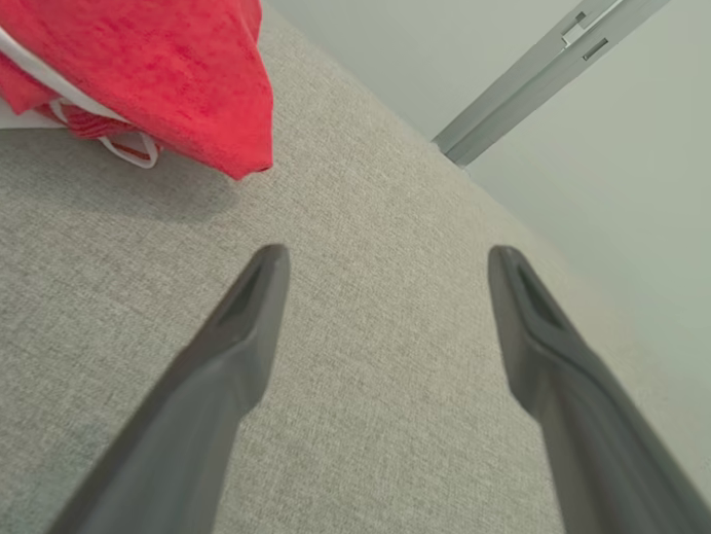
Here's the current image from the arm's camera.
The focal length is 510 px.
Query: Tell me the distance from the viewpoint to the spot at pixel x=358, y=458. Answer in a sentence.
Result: It's roughly 20.3 cm from the lens.
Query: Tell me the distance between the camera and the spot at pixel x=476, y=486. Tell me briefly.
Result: About 23.4 cm from the camera.
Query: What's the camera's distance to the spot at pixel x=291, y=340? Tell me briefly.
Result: Close to 21.1 cm.
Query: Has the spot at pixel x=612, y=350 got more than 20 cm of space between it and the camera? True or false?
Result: True.
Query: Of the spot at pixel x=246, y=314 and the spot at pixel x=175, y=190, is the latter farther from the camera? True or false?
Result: True.
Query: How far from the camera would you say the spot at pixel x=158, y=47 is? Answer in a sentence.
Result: It's roughly 15.1 cm from the lens.
